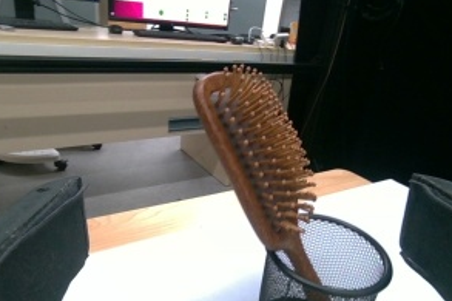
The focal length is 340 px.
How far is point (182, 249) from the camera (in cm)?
38.0
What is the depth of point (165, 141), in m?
2.336
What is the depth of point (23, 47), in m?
1.081
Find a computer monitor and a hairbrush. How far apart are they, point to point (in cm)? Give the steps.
Computer monitor: at (165, 5), depth ~ 159.0 cm
Hairbrush: at (252, 135), depth ~ 21.2 cm
Offset in the image plane ~ 79.1 cm
Depth offset = 159.0 - 21.2 = 137.8 cm
Total distance = sqrt(offset in the image plane**2 + depth offset**2) = sqrt(79.1**2 + 137.8**2) = 158.9 cm
